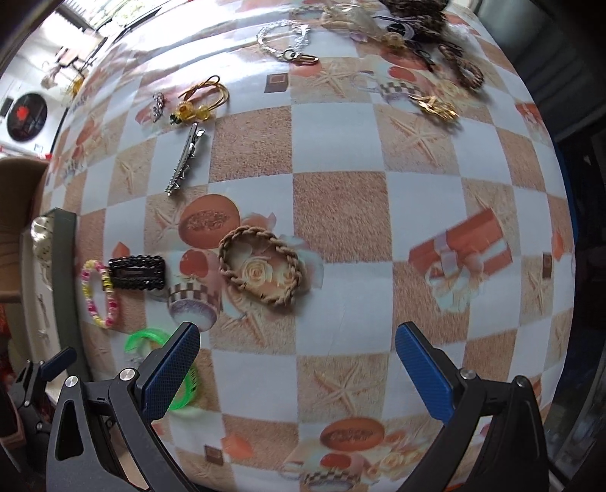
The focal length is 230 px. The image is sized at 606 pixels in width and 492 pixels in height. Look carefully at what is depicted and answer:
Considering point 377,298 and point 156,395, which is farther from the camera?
point 377,298

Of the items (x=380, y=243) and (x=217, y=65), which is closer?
(x=380, y=243)

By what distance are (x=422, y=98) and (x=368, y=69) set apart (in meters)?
0.056

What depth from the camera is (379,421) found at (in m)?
0.144

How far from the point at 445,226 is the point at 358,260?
2.85 inches

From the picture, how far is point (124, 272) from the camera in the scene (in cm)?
16.8

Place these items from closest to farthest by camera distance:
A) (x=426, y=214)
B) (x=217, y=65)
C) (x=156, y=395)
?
1. (x=156, y=395)
2. (x=426, y=214)
3. (x=217, y=65)

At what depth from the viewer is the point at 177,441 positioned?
0.164 meters

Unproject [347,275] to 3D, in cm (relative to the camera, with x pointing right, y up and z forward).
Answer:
(3.3, -1.1, 15.2)

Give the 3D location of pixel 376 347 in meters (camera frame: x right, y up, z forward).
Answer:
(0.056, -0.062, 0.148)

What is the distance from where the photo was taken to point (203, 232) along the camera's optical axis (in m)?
0.165

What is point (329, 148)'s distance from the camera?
0.155 meters

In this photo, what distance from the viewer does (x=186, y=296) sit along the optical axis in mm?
165

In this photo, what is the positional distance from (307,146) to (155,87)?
215mm

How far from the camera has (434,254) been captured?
0.475 feet

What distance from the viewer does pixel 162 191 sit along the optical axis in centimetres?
17.1

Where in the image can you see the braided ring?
(261, 268)

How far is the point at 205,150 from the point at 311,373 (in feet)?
0.631
